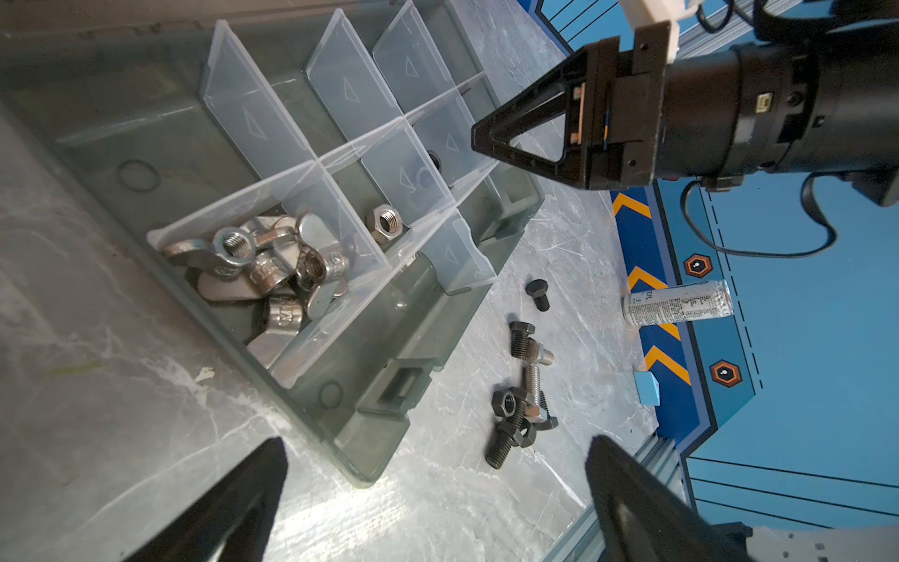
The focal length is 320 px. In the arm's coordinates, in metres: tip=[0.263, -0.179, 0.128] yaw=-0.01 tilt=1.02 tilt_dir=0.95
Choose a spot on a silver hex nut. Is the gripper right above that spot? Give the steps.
Silver hex nut: pixel (386, 221)
Going straight down, the gripper lands at: (330, 433)
Offset right in the image ≈ 0.047 m
Offset up in the image ≈ 0.126 m
Image right, in the arm's axes = (cos(yaw), sin(yaw)) = (cos(-0.01), sin(-0.01)) = (1.000, -0.010)
Image up, in the arm's axes = (-sin(yaw), cos(yaw)) = (0.010, 1.000)
Move = offset right * image right + offset up * image up = 0.047 * (1.000, -0.010) + 0.126 * (0.010, 1.000) = (0.048, 0.126) m
New position = tip + move = (0.263, -0.179) + (0.048, 0.126) = (0.311, -0.053) m
Length of the move = sqrt(0.048^2 + 0.126^2) = 0.135 m
Lined up (within 0.02 m)? 0.135 >= 0.02, so no
